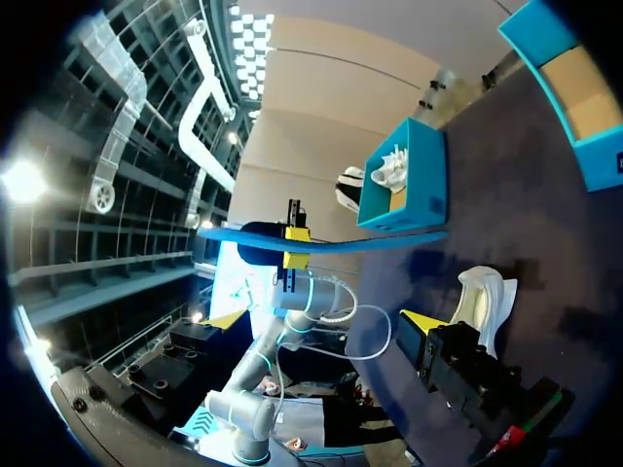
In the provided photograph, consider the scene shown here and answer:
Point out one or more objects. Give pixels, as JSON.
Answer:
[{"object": "insole", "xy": [321, 248]}, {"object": "sneaker", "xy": [482, 297]}]

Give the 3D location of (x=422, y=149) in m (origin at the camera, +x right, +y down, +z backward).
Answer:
(0.274, -0.253, -0.490)

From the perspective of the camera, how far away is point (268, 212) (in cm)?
208.5

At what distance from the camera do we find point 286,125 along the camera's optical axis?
6.864 ft

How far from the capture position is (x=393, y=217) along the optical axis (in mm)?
558

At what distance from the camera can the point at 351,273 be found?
2217 mm

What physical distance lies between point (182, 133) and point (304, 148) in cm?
324.1

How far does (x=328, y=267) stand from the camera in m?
2.18

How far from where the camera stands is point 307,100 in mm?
1973

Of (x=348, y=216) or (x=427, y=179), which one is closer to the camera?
(x=427, y=179)

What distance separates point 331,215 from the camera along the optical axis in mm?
2204

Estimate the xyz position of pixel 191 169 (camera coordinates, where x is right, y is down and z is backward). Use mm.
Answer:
(-3795, -1970, -4660)

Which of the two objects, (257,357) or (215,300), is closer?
(257,357)

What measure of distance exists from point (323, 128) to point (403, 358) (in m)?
2.36

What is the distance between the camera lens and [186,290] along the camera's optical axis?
17.479 ft

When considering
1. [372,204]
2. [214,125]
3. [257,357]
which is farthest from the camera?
[214,125]

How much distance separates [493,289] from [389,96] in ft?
7.77

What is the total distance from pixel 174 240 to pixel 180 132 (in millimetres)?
3140
